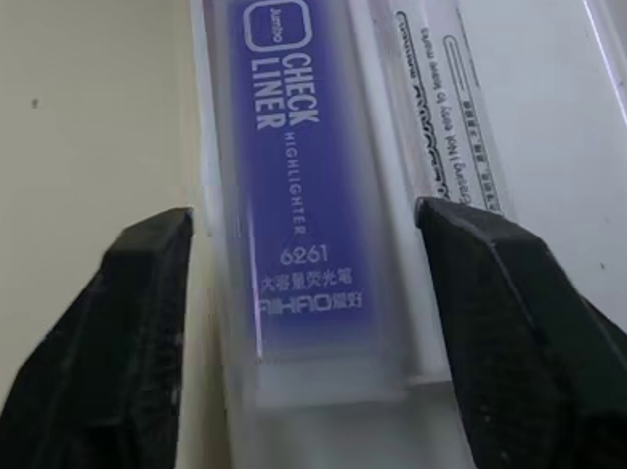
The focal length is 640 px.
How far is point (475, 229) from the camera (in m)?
0.088
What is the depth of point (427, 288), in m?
0.104
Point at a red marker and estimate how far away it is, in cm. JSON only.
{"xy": [440, 128], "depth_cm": 11.9}
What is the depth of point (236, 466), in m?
0.108
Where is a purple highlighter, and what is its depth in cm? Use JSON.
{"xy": [287, 200], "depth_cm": 10.1}
